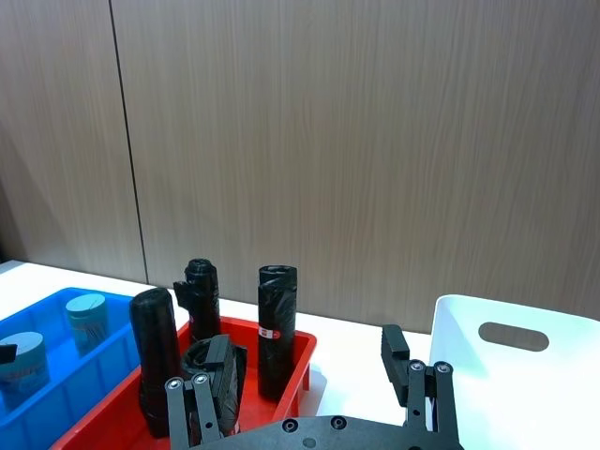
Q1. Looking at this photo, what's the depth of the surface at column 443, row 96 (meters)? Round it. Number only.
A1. 0.49

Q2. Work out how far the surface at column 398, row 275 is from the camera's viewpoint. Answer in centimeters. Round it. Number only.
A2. 58

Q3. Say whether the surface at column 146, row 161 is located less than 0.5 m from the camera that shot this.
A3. No

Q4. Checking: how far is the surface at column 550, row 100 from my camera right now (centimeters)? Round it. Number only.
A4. 45

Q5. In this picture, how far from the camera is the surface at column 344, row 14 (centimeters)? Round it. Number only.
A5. 49

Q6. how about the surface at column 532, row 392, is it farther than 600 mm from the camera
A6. No

